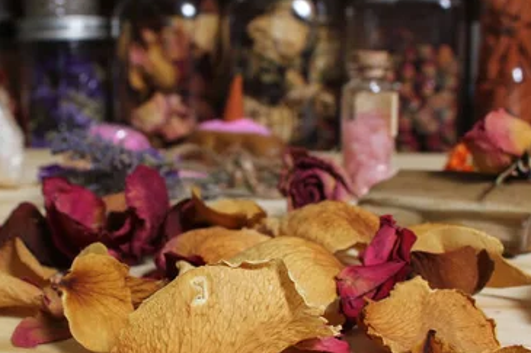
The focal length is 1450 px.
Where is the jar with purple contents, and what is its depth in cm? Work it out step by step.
Pixel: (64, 73)
Edge pixels: (44, 145), (73, 16)
Apparent size = √((73 − 44)² + (145 − 16)²) = 132 px
Actual size ≈ 8.2 cm
Depth = focal length × actual size ÷ apparent size = 1450 × 8.2 ÷ 132 = 90.1 cm
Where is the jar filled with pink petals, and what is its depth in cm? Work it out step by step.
Pixel: (370, 119)
Edge pixels: (364, 193), (371, 51)
Apparent size = √((371 − 364)² + (193 − 51)²) = 142 px
Actual size ≈ 6.9 cm
Depth = focal length × actual size ÷ apparent size = 1450 × 6.9 ÷ 142 = 70.5 cm
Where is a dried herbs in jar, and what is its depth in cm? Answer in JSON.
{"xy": [284, 42], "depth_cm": 84.0}
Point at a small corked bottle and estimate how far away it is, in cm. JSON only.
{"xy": [508, 18], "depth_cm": 82.9}
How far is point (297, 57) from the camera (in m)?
0.84
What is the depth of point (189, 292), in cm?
47.9
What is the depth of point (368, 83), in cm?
70.0
